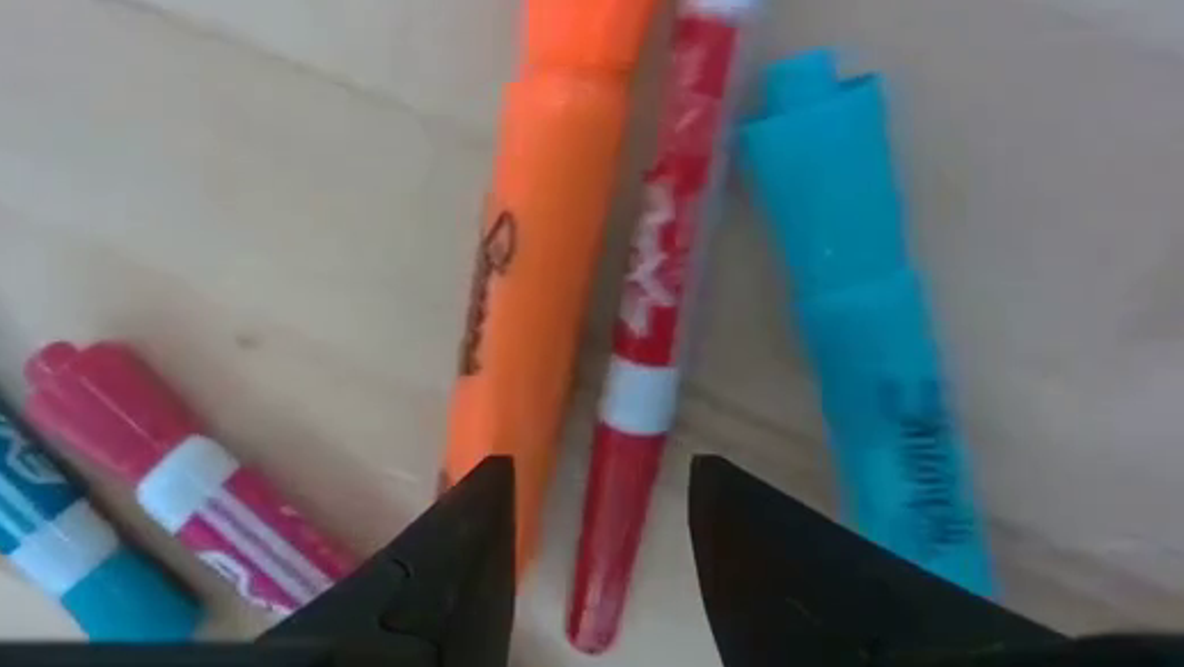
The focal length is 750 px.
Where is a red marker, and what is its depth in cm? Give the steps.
Location: (104, 404)
Endpoints: (148, 511), (211, 441)
Span in the image = sqrt((211 - 148)^2 + (511 - 441)^2) = 94 px
True span ≈ 1.6 cm
Distance = focal length * true span / span in the image = 750 * 1.6 / 94 = 12.8 cm
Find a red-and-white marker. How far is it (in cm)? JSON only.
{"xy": [720, 1], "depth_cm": 9.0}
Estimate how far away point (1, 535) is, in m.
0.141
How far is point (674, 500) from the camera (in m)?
0.128
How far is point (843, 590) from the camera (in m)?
0.066
